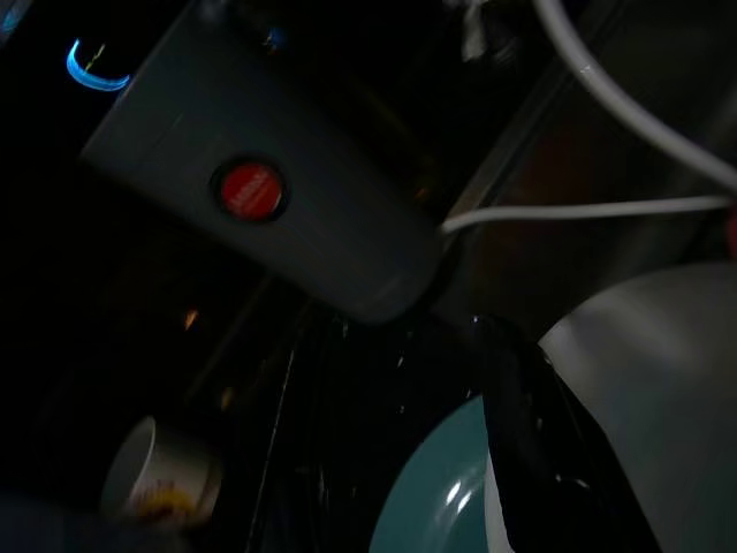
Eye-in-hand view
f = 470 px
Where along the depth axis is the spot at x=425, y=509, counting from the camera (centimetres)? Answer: 24.9
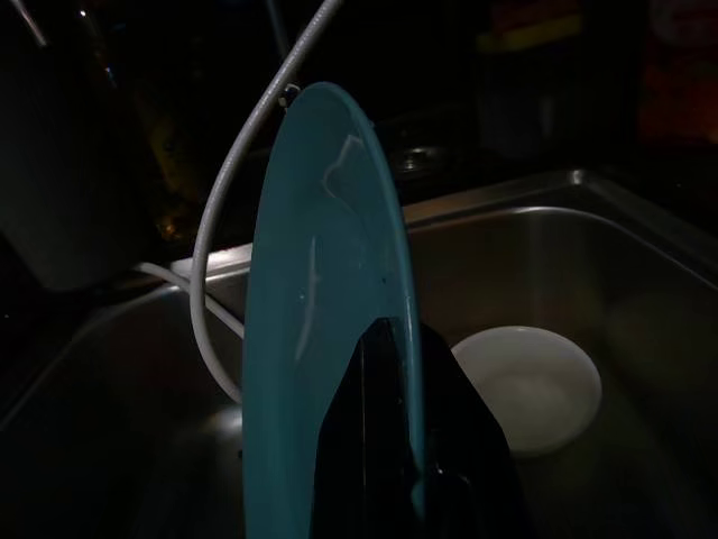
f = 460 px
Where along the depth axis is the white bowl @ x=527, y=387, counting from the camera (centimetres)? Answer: 42.3
